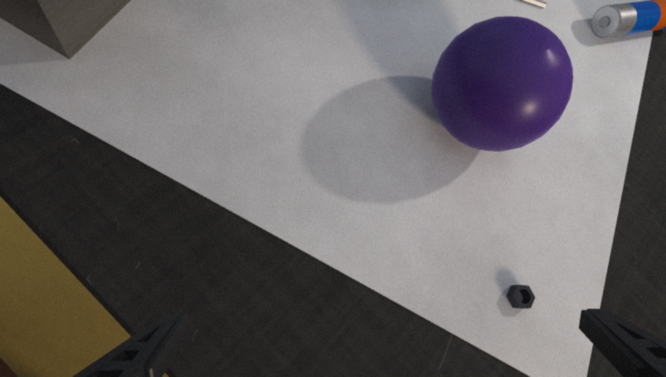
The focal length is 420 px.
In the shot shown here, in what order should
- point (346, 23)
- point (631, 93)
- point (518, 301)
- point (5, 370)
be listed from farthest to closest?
point (5, 370), point (631, 93), point (346, 23), point (518, 301)

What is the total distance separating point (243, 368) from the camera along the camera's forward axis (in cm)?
14.8

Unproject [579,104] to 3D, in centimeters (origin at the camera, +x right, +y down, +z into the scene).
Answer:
(13.7, -4.7, 23.2)

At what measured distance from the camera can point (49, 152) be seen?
0.153 m

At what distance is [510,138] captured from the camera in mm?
167

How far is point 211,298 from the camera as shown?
153 mm

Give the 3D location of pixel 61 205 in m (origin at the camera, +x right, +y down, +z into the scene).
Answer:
(-0.097, 0.006, 0.149)

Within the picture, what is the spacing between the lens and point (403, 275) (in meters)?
0.174

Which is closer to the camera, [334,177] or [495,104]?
[495,104]

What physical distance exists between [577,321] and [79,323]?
1025mm

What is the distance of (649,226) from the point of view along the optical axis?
0.219 m

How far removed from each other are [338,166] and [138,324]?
3.83 inches

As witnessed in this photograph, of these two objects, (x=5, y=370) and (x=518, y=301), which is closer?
(x=518, y=301)

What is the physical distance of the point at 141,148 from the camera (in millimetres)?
162

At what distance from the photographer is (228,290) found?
0.155 meters

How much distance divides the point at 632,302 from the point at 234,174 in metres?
0.198

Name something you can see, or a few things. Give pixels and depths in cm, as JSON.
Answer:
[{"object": "ball", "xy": [502, 83], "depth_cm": 15.5}, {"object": "battery", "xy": [629, 18], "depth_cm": 24.0}, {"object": "nut", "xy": [525, 296], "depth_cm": 18.4}]

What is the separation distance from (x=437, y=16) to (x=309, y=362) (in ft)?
0.601
